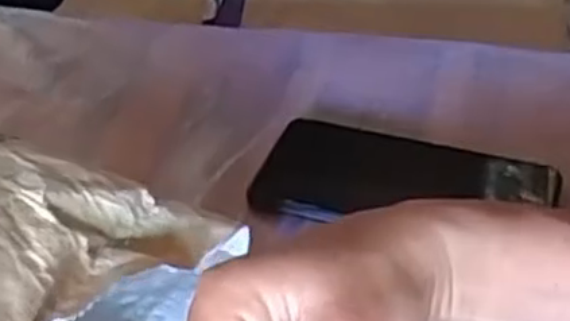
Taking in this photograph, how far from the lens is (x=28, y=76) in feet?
1.931

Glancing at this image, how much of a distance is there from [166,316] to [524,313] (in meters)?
0.174

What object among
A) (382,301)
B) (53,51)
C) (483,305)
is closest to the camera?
(382,301)

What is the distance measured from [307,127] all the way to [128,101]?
12.1cm

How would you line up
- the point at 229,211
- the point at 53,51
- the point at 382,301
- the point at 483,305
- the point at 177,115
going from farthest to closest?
the point at 53,51 > the point at 177,115 > the point at 229,211 > the point at 483,305 > the point at 382,301

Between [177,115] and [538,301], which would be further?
[177,115]

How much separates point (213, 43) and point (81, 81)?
10.1cm

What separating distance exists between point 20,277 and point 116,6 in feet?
1.698

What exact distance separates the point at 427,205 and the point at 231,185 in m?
0.185

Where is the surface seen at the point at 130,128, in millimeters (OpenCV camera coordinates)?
(-95, -20, 535)

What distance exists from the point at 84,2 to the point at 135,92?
289mm

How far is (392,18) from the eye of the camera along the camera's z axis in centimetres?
85.8

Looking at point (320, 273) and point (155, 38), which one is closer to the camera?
point (320, 273)

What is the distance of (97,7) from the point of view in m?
0.828

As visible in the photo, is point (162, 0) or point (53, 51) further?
point (162, 0)

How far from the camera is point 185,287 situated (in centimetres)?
43.2

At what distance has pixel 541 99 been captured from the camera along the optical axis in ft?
1.759

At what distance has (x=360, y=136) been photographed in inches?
20.26

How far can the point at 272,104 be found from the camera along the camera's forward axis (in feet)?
1.800

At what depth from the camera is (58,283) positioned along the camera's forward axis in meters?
0.366

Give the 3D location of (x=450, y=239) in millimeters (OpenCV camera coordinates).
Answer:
(62, 29, 322)

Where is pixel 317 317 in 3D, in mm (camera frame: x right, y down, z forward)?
(11, 51, 283)

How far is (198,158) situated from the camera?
1.697 feet
